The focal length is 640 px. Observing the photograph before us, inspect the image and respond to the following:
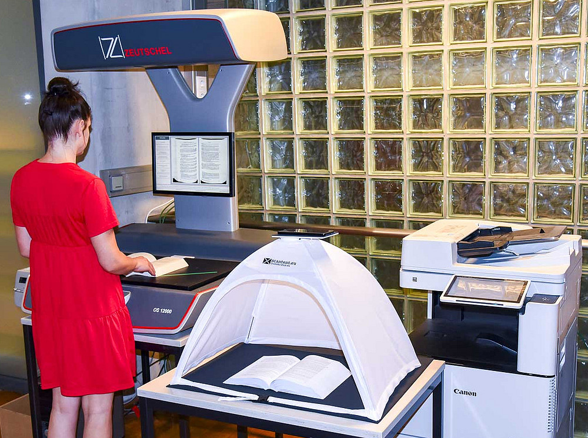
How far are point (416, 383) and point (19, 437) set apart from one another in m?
1.97

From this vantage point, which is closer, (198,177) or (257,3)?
(198,177)

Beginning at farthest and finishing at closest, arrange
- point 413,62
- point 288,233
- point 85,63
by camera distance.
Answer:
1. point 413,62
2. point 85,63
3. point 288,233

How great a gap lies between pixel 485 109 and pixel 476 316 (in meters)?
1.26

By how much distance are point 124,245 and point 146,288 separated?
0.66 metres

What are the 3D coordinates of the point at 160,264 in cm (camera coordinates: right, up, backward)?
(-49, -17, -234)

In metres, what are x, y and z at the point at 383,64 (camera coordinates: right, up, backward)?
(0.45, 0.79, -3.27)

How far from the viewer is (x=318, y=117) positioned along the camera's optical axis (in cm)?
346

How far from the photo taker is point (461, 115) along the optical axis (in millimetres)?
3133

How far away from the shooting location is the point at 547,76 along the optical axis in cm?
294

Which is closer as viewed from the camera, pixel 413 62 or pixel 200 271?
pixel 200 271

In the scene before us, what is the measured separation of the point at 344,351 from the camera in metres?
1.41

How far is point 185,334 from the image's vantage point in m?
2.10

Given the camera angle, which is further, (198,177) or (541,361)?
(198,177)

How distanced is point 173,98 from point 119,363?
3.92 ft

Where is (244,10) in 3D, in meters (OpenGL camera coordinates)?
(-0.19, 0.80, -2.46)

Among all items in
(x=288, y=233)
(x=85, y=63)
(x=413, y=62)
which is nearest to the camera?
(x=288, y=233)

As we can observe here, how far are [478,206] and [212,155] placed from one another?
136 centimetres

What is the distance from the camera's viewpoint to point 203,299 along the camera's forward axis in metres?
2.12

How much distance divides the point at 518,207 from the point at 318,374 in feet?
6.15

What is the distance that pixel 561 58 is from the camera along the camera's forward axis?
2.89m

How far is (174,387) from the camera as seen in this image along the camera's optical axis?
1.57m

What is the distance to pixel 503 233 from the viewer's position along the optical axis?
7.17 feet
